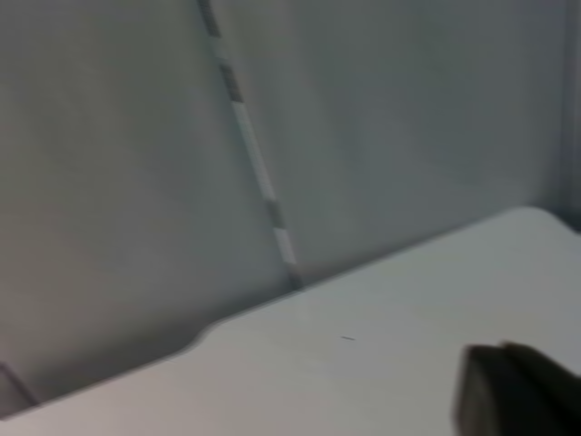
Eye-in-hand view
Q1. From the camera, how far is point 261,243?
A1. 72 cm.

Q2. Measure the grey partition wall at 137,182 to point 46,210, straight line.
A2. 11 cm.

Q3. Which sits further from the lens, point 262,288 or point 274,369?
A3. Point 262,288.

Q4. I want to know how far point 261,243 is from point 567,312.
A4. 37 cm.

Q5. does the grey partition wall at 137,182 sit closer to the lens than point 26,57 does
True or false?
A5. False.

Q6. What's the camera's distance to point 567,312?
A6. 63 cm.

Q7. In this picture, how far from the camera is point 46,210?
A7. 63 cm.

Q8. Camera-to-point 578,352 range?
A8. 58 cm.

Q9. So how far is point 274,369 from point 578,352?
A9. 33 cm.

